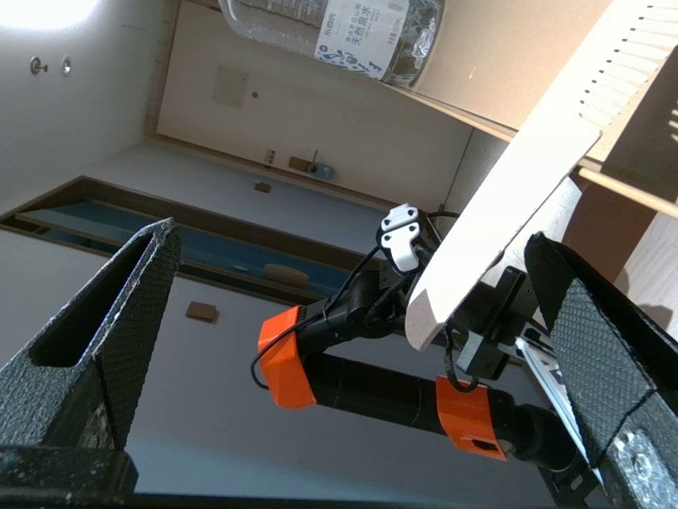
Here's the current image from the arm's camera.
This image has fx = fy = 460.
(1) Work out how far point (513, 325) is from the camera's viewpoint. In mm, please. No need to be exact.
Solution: 482 millimetres
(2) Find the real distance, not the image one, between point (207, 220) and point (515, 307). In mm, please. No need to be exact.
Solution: 1679 millimetres
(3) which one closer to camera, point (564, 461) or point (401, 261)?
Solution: Point (401, 261)
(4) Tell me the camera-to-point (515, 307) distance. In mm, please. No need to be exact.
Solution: 481 millimetres
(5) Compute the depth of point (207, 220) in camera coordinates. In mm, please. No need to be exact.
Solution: 1965 millimetres
